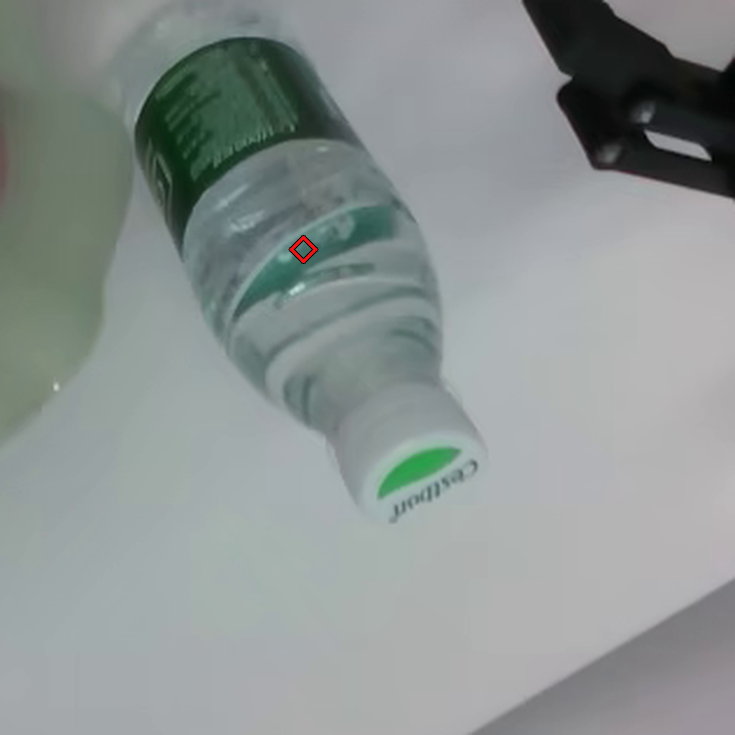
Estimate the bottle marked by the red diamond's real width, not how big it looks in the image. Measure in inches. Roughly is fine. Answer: around 2 inches
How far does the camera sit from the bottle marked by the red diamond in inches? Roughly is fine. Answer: around 13 inches
